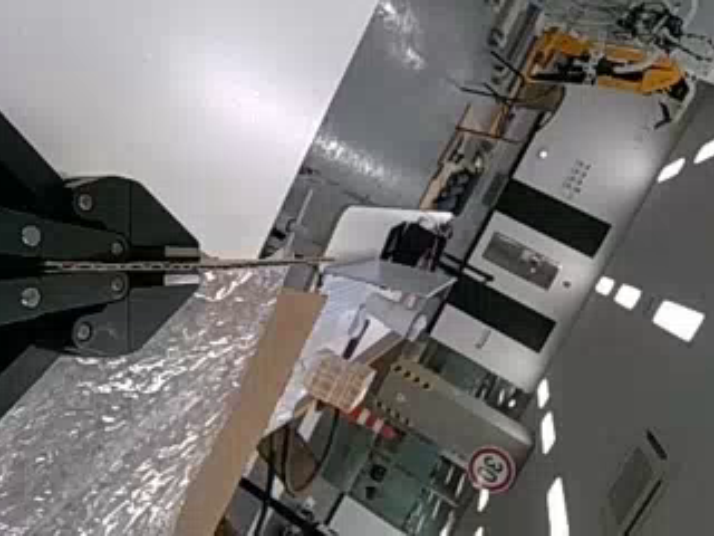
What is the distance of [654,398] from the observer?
13.938ft

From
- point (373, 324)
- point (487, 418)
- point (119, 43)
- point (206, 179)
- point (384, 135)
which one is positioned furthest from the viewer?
point (487, 418)

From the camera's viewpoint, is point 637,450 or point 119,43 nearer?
point 119,43

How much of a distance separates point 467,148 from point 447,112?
120.5 centimetres

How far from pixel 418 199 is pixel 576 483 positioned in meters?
3.480

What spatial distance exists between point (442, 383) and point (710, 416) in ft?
18.647

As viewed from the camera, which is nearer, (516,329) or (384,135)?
(384,135)

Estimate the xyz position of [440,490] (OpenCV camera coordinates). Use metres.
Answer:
(1.708, 4.513, 9.674)

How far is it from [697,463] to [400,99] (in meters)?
3.101

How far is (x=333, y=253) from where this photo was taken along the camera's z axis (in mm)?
1088

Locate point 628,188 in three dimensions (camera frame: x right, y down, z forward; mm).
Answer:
(5350, -1566, 9103)

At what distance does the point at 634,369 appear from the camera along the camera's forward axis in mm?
5126

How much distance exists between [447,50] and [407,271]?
2.506 m

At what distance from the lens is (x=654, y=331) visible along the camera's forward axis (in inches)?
203.14

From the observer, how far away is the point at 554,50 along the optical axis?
568.7 centimetres

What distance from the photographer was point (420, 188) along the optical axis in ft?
13.882

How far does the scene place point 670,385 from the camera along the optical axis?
13.339 ft

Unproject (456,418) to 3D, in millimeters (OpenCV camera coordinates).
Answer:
(1703, 2573, 8131)

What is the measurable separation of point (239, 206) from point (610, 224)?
10.223 m

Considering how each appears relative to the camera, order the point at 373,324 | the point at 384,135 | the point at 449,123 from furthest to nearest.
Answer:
the point at 449,123 > the point at 384,135 > the point at 373,324

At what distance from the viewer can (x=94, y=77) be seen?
30.1cm

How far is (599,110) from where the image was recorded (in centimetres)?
919.6
